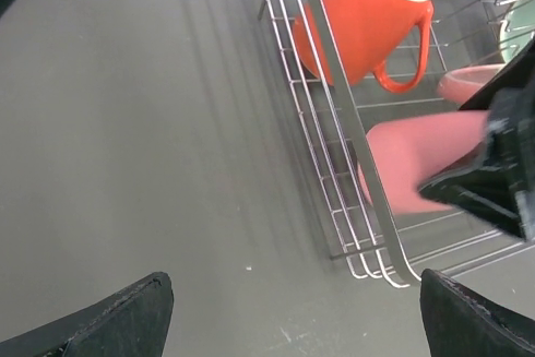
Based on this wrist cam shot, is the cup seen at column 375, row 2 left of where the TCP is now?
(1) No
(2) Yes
1
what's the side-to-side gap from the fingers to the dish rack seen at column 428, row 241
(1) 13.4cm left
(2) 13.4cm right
2
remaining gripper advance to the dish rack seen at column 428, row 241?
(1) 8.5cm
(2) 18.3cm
2
